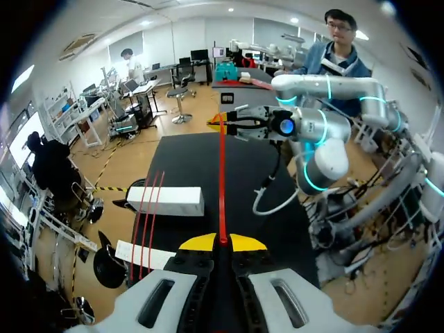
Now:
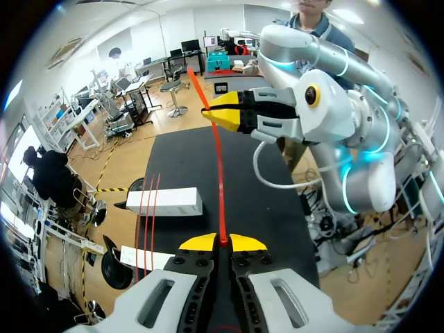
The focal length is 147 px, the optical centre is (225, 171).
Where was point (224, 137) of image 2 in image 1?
[229, 142]
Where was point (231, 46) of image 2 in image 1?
[238, 59]
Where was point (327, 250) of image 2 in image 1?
[324, 260]
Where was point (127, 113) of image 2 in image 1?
[133, 115]
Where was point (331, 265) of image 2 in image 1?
[328, 276]
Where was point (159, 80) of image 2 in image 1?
[165, 87]
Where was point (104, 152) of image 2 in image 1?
[106, 151]
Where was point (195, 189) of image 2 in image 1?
[199, 188]
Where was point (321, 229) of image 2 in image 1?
[319, 240]
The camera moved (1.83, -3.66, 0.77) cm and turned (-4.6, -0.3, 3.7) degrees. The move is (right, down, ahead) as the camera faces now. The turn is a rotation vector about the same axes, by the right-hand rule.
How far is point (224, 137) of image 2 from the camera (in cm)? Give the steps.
Same point in image 1: (229, 142)
Lens distortion: small
With the camera's turn undone = (229, 142) rotated by (4.6, 0.3, -3.7) degrees = (228, 129)
Shift in y = 129 - 137 = -8 px, too small to triangulate
Depth by eye ≈ 78.6 cm
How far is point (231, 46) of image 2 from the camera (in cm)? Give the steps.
Same point in image 1: (238, 59)
Lens distortion: too large to triangulate
Depth by eye ≈ 284.3 cm
